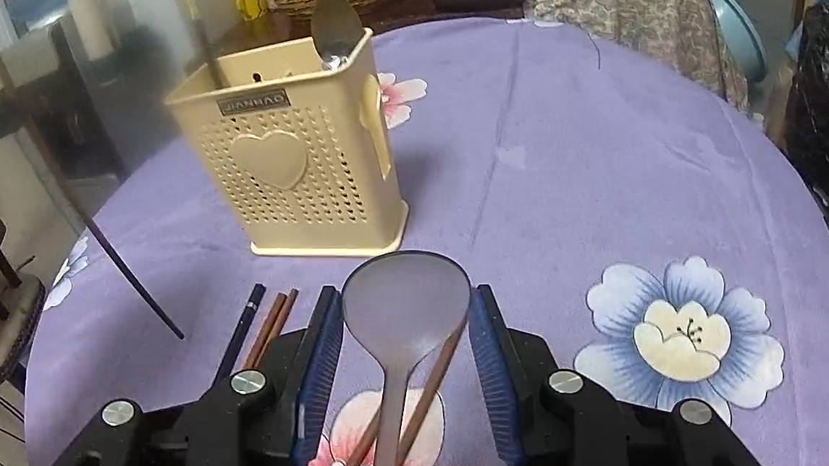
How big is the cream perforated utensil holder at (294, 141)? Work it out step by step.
Physical span ≈ 16.6 cm
Edges: (264, 47), (307, 254)
Apparent span = sqrt((307 - 264)^2 + (254 - 47)^2) = 211 px
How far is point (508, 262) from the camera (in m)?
0.30
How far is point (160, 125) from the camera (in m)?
1.09
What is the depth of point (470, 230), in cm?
33.7
